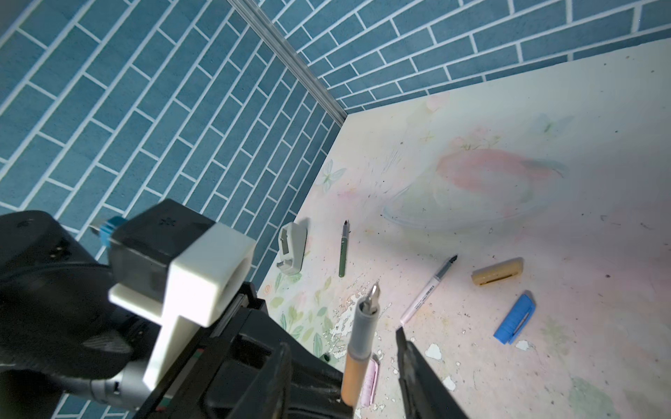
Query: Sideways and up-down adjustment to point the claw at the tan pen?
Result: 1.2 centimetres right / 1.1 centimetres up
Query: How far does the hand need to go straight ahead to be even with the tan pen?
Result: 1.0 centimetres
